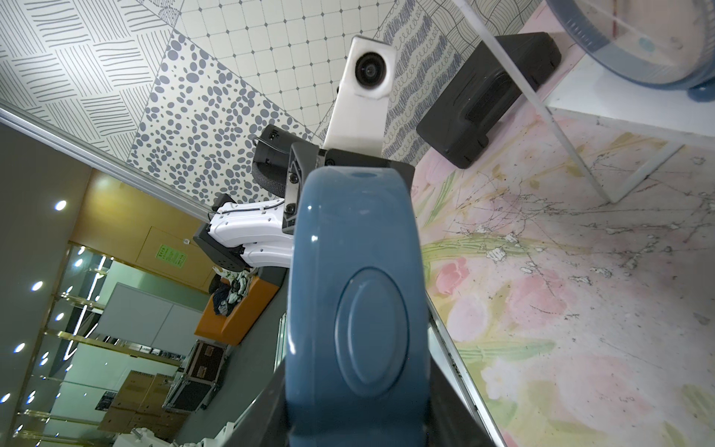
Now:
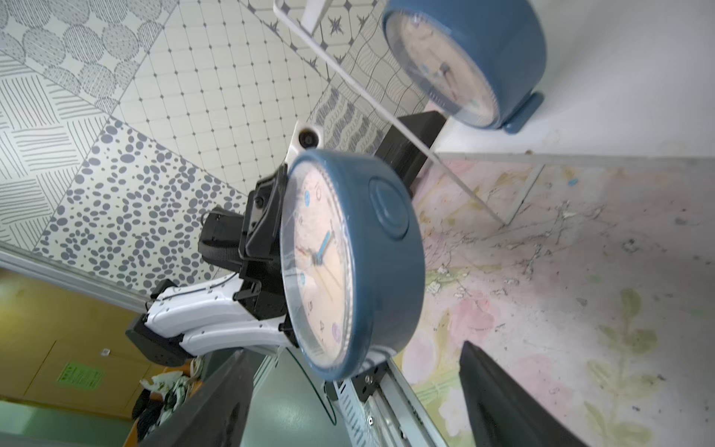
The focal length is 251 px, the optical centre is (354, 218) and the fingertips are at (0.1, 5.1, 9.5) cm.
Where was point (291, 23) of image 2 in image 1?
out of view
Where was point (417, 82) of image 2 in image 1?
[551, 2]
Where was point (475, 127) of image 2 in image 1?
[635, 81]
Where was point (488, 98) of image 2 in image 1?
[689, 42]
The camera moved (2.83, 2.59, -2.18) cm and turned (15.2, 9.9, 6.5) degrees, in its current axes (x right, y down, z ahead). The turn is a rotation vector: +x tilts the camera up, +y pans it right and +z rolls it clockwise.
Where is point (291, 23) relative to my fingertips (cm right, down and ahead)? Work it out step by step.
Match in image 1: out of view, so can't triangulate
Depth ≈ 21.0 cm
Right of the camera ≈ -5.3 cm
Down from the camera ≈ -15.3 cm
Offset = (right, down, depth) − fingertips = (-5.3, -15.3, 21.0) − (0.1, 5.1, 9.5) = (-5.4, -20.4, 11.5) cm
If I closed now, would that point be between the fingertips? no
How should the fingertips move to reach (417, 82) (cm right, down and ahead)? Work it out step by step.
Match in image 1: (551, 2)
Lens distortion: small, but non-square pixels can throw off triangulation
Depth ≈ 25.1 cm
Right of the camera ≈ 6.4 cm
Down from the camera ≈ -12.7 cm
Offset = (right, down, depth) − fingertips = (6.4, -12.7, 25.1) − (0.1, 5.1, 9.5) = (6.3, -17.8, 15.6) cm
If I closed now, would that point be between the fingertips? no
